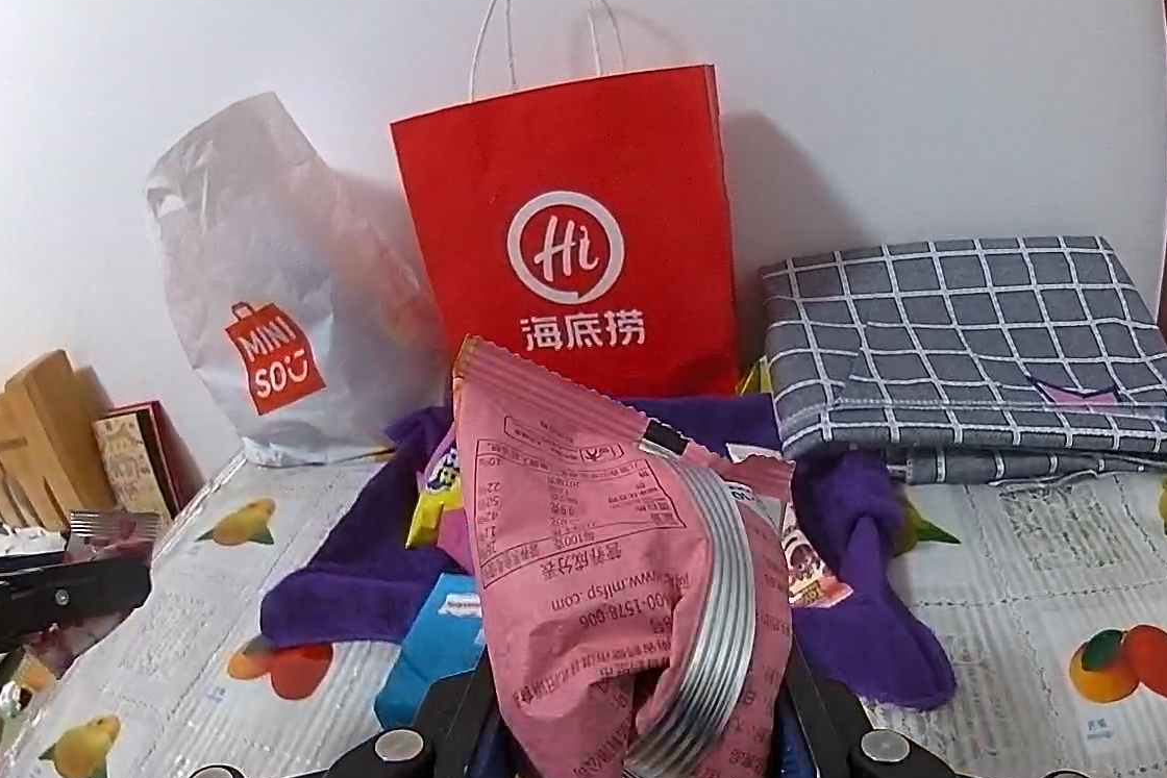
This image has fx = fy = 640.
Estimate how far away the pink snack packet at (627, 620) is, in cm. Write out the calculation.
True span ≈ 4.5 cm
Edges: (483, 623), (790, 618)
Span in the image = √((790 - 483)² + (623 - 618)²) = 307 px
Distance from the camera = focal length · true span / span in the image = 640 · 4.5 / 307 = 9.4 cm
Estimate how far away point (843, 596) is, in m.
0.31
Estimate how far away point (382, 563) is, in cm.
39.6
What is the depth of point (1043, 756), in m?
0.23
